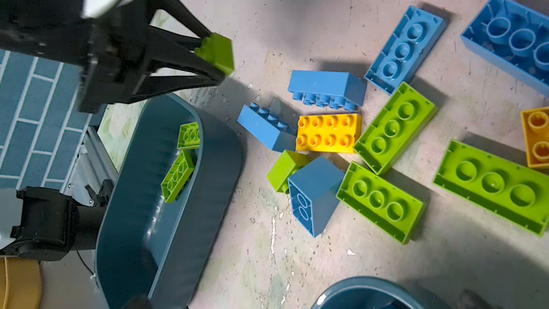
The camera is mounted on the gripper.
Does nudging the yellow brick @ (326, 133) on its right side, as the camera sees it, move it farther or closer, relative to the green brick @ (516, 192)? farther
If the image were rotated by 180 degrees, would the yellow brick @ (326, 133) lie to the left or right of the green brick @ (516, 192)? right
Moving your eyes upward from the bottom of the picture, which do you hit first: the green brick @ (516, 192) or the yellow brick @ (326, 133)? the green brick
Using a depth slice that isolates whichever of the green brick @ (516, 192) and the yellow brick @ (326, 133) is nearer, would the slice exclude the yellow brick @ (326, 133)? yes
